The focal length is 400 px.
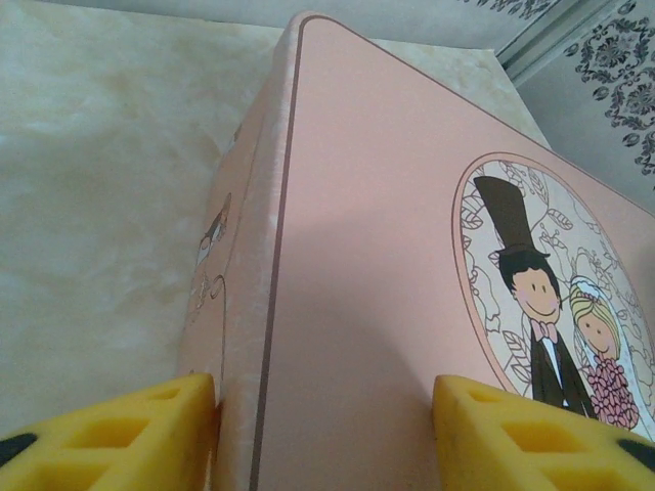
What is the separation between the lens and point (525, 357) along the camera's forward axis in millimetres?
120

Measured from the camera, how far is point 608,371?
0.463 feet

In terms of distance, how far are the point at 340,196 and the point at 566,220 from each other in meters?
0.118

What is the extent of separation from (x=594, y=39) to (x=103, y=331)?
53.1 cm

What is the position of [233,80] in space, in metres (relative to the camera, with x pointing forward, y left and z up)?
(0.220, 0.048, 0.092)

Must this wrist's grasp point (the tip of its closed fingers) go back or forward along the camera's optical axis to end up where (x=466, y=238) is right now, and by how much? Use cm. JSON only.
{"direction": "forward", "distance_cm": 3.1}

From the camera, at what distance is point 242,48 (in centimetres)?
23.3

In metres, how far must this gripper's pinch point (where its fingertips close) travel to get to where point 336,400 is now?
0.014

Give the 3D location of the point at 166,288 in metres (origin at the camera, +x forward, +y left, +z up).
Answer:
(0.158, 0.061, -0.016)

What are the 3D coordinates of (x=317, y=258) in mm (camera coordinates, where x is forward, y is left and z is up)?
(92, 1, -2)

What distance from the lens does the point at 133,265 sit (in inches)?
6.11

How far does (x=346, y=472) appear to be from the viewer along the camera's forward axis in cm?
7.6

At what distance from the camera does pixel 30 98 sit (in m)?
0.159

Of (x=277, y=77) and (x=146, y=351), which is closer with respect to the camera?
(x=277, y=77)

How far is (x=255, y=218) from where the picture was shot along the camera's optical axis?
9.8 centimetres

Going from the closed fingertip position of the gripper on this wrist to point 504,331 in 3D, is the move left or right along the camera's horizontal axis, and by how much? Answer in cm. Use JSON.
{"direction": "right", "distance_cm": 5.3}

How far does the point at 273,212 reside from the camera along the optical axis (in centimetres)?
9.2

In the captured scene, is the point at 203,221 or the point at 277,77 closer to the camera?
the point at 277,77

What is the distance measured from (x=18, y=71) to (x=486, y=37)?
42.1cm

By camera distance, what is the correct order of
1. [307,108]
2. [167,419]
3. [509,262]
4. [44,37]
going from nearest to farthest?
[167,419] < [307,108] < [509,262] < [44,37]

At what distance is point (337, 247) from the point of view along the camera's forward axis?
3.79 inches

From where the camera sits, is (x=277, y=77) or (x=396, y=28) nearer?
(x=277, y=77)

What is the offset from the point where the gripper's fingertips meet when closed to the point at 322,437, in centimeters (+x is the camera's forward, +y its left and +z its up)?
(-1.8, 0.0, -0.2)

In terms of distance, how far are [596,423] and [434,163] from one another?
8.6cm

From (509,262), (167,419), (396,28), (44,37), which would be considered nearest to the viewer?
(167,419)

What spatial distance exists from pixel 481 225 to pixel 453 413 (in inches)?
2.92

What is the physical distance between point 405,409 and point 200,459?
44 mm
